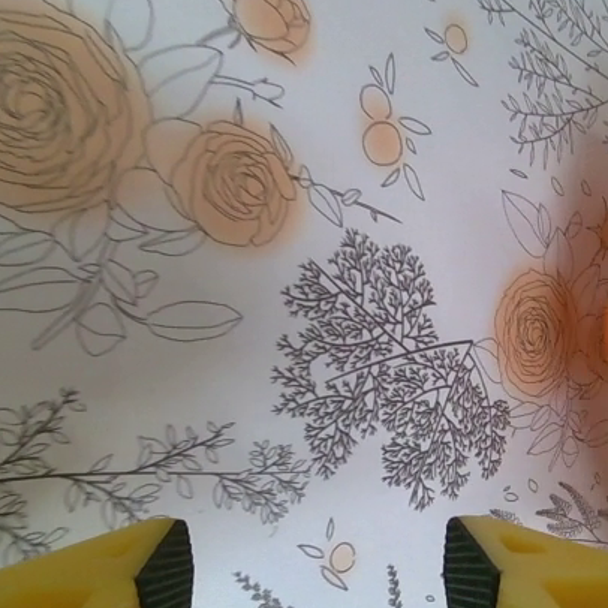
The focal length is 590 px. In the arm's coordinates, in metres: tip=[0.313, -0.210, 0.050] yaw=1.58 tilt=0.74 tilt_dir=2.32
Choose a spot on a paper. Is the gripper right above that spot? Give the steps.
Paper: at (244, 252)
Spot straight below the gripper: (222, 495)
Offset right in the picture: about 0.004 m
Offset up in the picture: about 0.052 m
Picture right, in the arm's axes = (cos(yaw), sin(yaw)) = (cos(1.58), sin(1.58)) = (-0.009, 1.000)
Picture up, in the arm's axes = (-sin(yaw), cos(yaw)) = (-1.000, -0.009)
Move = offset right * picture right + offset up * picture up = 0.004 * (-0.009, 1.000) + 0.052 * (-1.000, -0.009) = (-0.052, 0.004) m
Goal = tip + move = (0.313, -0.210) + (-0.052, 0.004) = (0.261, -0.206) m
Distance to move = sqrt((-0.052)^2 + 0.004^2) = 0.052 m
Lined up (within 0.02 m)? 0.052 >= 0.02, so no
